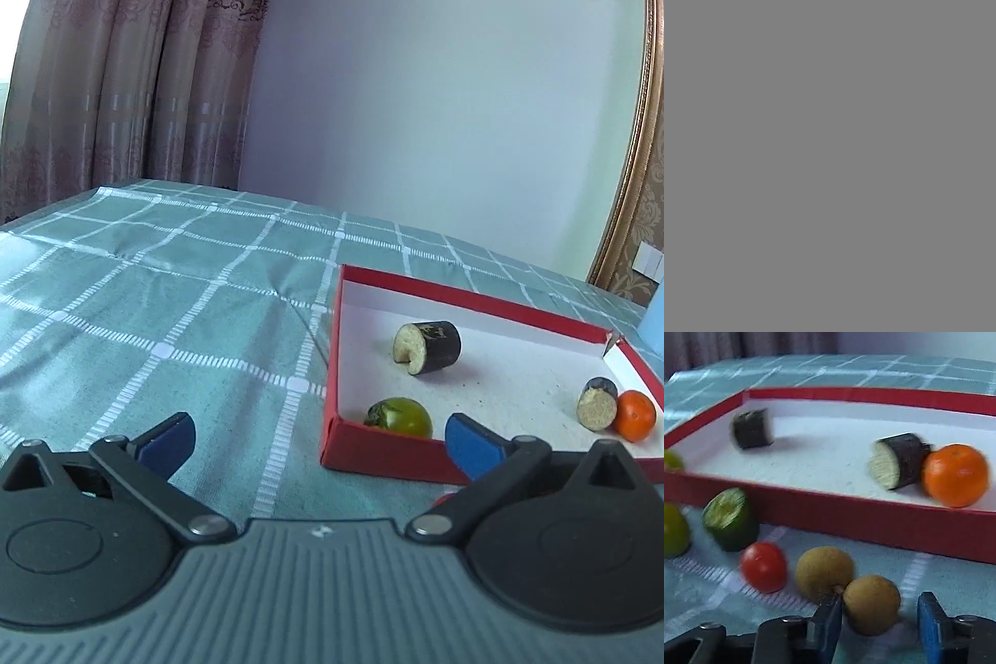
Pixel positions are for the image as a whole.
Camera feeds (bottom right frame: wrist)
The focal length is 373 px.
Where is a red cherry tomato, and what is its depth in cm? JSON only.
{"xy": [764, 567], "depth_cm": 17.8}
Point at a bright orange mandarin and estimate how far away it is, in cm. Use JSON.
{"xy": [955, 476], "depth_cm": 22.7}
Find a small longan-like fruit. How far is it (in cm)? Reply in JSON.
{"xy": [872, 605], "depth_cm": 14.7}
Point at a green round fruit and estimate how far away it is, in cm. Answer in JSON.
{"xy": [665, 529], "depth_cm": 19.7}
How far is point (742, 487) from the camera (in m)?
0.217
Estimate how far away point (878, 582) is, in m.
0.150
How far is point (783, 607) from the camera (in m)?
0.177
